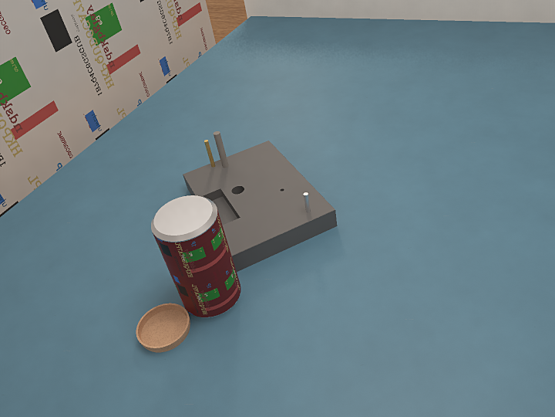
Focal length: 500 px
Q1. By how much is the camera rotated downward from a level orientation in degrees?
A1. 40°

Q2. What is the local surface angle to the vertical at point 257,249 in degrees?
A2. 1°

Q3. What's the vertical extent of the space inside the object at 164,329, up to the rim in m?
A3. 0.008 m

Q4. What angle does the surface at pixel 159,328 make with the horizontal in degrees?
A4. 0°

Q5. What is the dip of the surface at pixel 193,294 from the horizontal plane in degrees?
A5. 90°

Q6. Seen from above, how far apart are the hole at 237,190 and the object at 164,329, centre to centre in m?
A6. 0.208 m

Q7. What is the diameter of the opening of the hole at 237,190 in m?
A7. 0.017 m

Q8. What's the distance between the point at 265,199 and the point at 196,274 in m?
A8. 0.175 m

